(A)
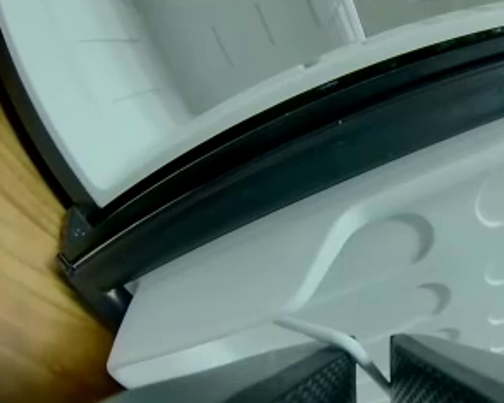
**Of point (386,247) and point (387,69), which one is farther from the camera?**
point (386,247)

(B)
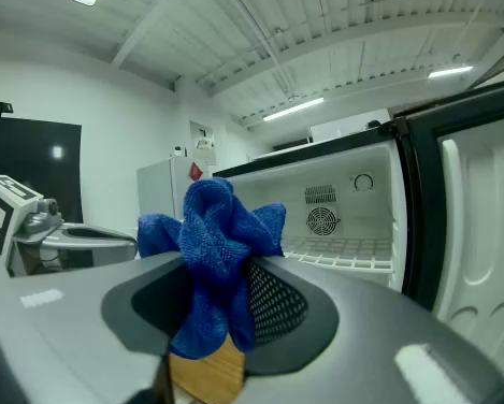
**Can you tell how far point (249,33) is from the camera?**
roughly 124.8 centimetres

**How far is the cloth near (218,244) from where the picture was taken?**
roughly 8.7 centimetres

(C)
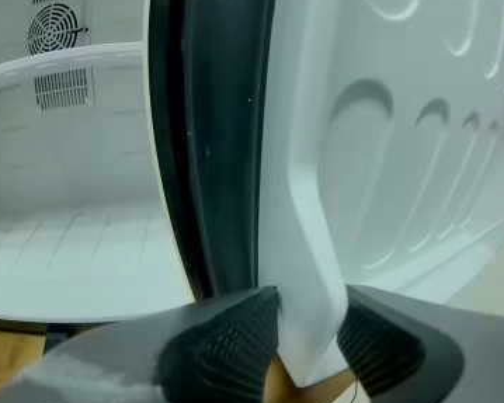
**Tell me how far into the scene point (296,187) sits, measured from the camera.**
roughly 8.5 centimetres

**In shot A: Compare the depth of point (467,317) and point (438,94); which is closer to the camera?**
point (438,94)

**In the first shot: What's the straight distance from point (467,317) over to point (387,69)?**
roughly 19.1 centimetres

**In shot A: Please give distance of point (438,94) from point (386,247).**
roughly 8.7 centimetres

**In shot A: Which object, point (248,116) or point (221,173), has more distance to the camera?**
point (248,116)

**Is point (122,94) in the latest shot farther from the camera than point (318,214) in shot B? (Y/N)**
N

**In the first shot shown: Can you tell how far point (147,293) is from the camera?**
roughly 15.9 centimetres

